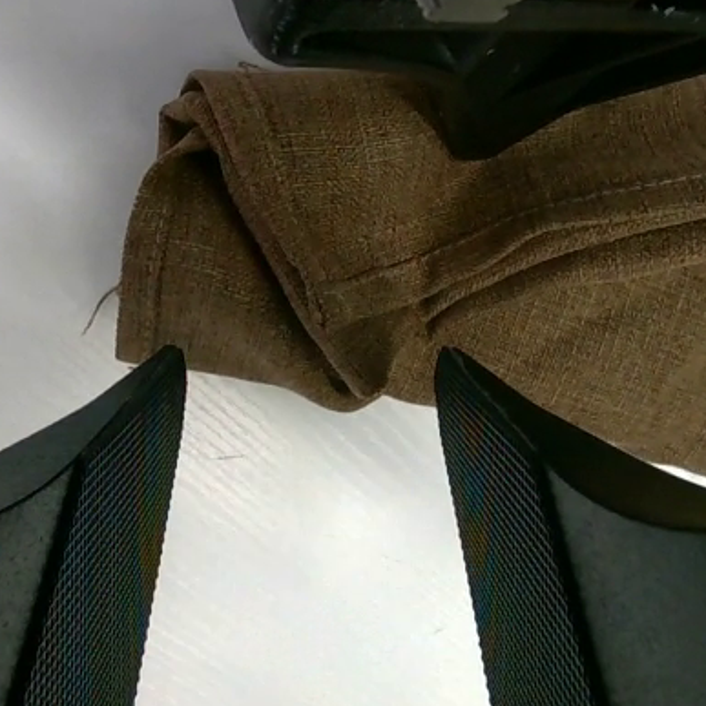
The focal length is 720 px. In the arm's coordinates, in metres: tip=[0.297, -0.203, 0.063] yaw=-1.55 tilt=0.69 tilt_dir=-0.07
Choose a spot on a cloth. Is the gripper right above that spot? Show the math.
Cloth: at (690, 289)
Spot straight below the gripper: (301, 335)
Error right in the image ≈ 0.105 m
Error up in the image ≈ 0.008 m
Image right, in the arm's axes = (cos(yaw), sin(yaw)) = (cos(-1.55), sin(-1.55)) = (0.021, -1.000)
Image up, in the arm's axes = (-sin(yaw), cos(yaw)) = (1.000, 0.021)
Move = error right · image right + error up · image up = 0.105 · (0.021, -1.000) + 0.008 · (1.000, 0.021) = (0.010, -0.105) m
Target = tip + move = (0.297, -0.203) + (0.010, -0.105) = (0.307, -0.308) m
Length of the move = √(0.010² + (-0.105)²) = 0.105 m
Lined up (within 0.02 m)? 0.105 ≥ 0.02, so no
